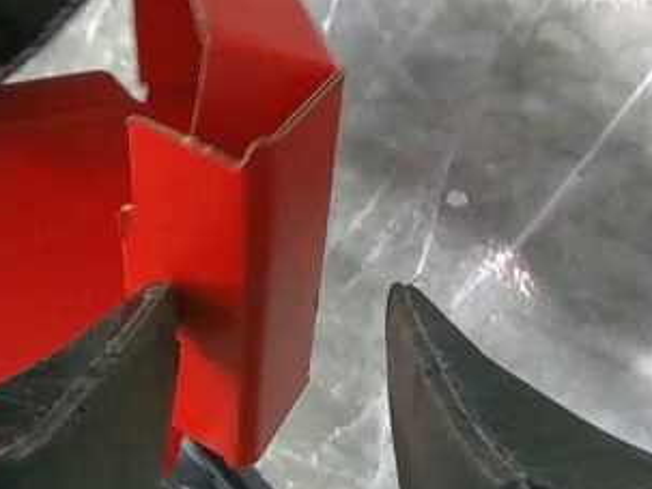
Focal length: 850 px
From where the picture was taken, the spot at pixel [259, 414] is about 6.2 inches away.
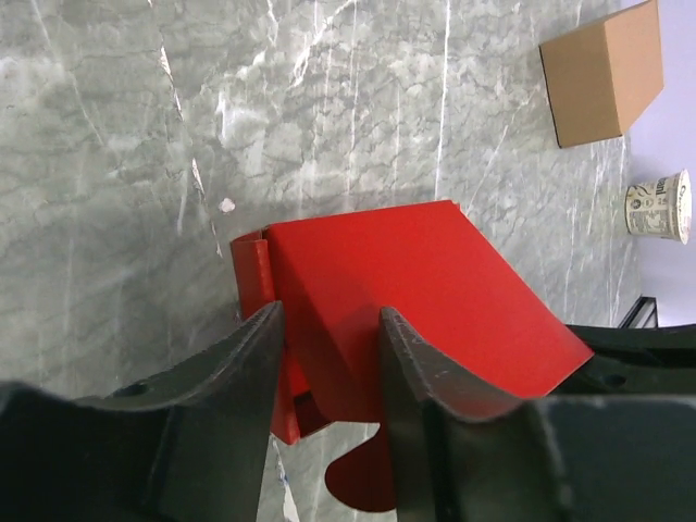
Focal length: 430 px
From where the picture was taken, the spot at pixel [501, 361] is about 6.3 inches away.
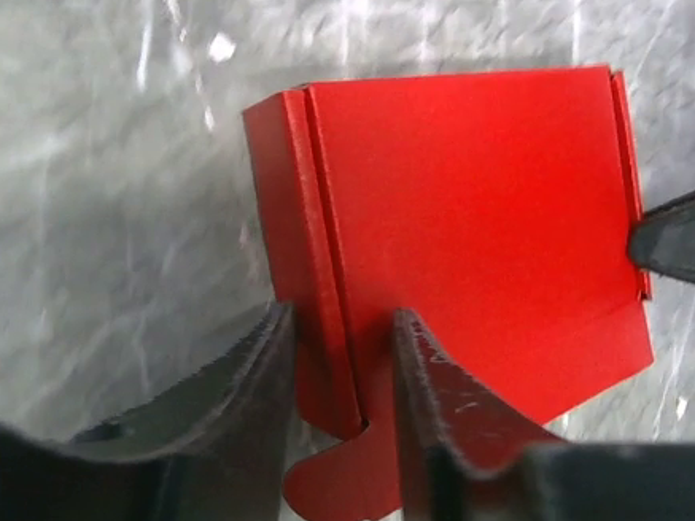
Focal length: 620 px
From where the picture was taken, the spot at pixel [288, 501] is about 5.8 inches away.
